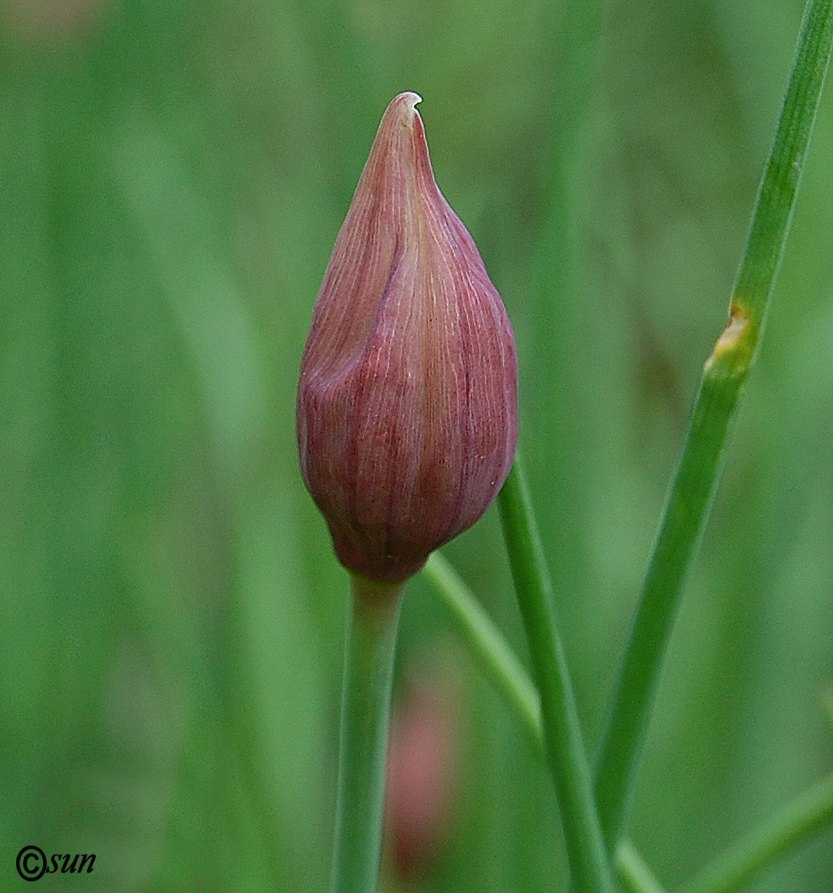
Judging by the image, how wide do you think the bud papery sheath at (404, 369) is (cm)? 0.9 centimeters or so.
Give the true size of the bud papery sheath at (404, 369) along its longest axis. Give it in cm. I'd guess 2.1 centimeters.
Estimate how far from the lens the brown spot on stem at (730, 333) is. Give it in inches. 4.2 inches from the camera.
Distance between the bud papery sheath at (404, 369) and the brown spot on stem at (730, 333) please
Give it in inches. About 0.7 inches apart.
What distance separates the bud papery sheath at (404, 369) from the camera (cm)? It's 9.5 centimeters away.
